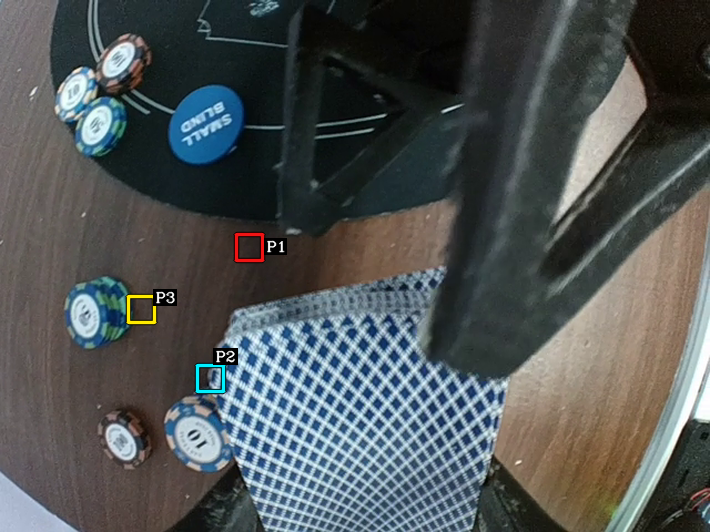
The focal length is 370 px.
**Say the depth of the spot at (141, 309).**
19.8 cm.

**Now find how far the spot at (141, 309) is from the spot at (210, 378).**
17.0 cm.

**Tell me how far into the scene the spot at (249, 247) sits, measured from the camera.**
19.4 cm.

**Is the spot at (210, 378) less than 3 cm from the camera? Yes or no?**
No.

